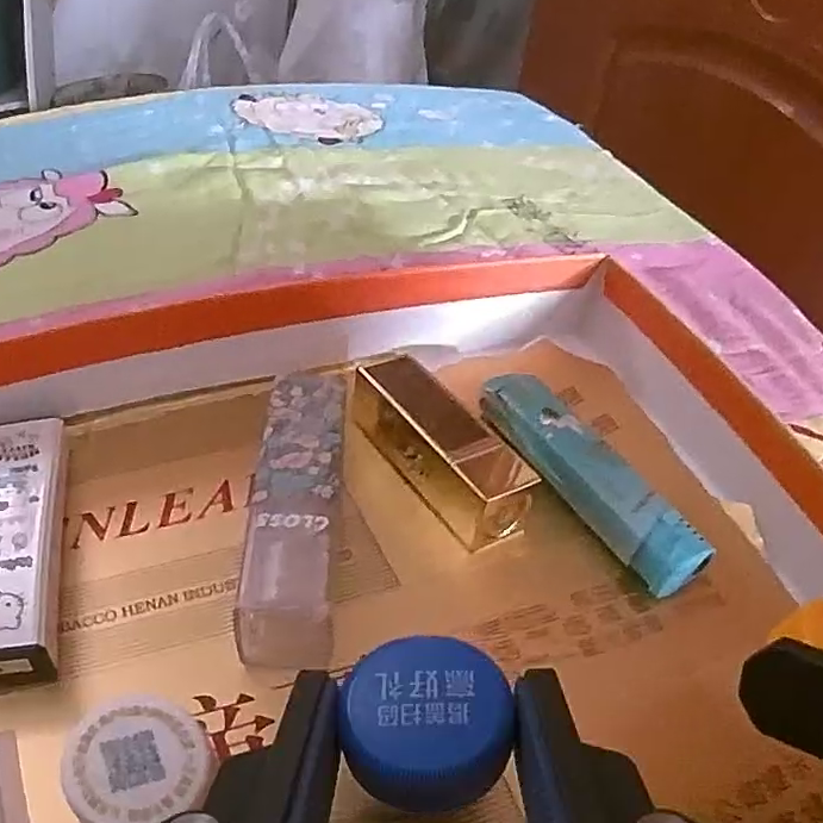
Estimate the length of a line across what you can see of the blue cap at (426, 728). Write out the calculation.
Actual size ≈ 3.0 cm
Endpoints: (426, 636), (426, 814)
Apparent size = 814 - 636 = 178 px
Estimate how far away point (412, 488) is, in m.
0.191
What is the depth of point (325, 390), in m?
0.186
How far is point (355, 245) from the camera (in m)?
0.284
